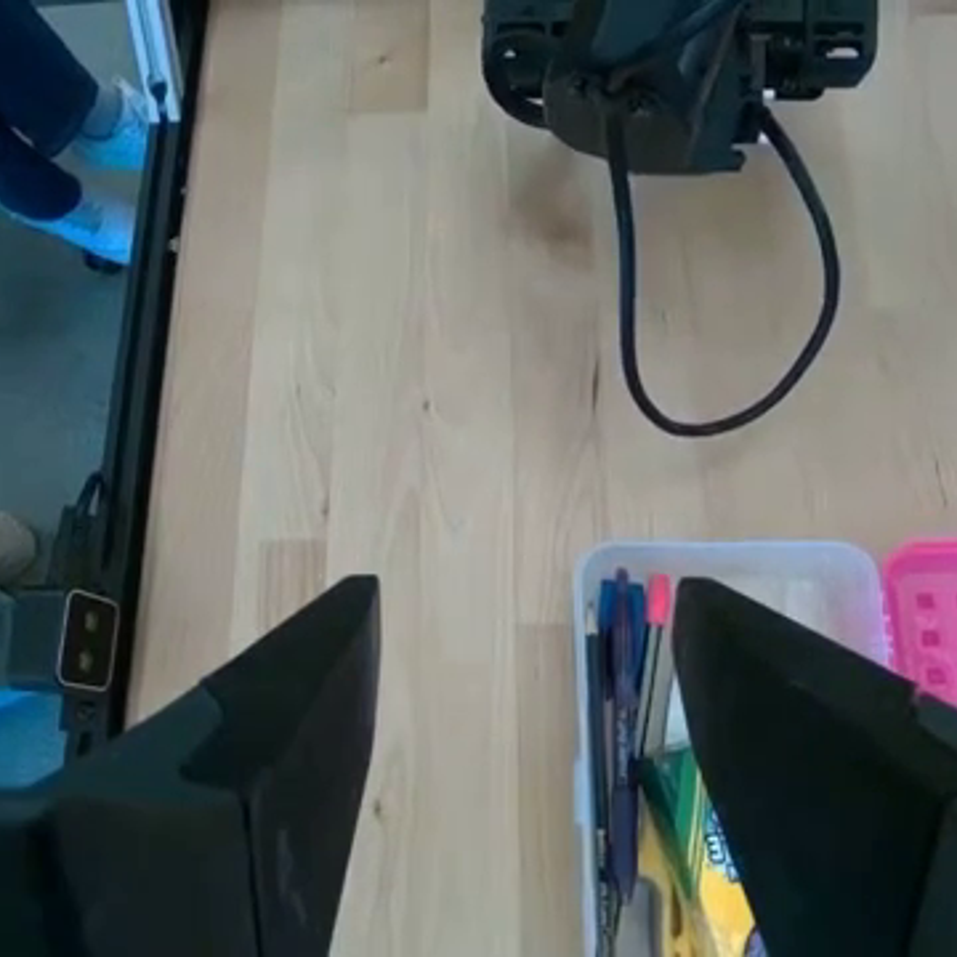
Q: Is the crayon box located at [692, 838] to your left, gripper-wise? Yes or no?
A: no
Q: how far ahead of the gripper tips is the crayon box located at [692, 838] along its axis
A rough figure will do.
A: I'd say 17 cm.
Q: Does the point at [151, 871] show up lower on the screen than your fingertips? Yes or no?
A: Yes.
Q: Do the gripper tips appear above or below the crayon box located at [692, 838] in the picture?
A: In the picture, the gripper tips are above the crayon box located at [692, 838].
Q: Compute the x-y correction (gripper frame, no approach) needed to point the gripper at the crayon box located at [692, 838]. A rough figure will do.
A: Shift 9 cm to the right and 20 cm down.
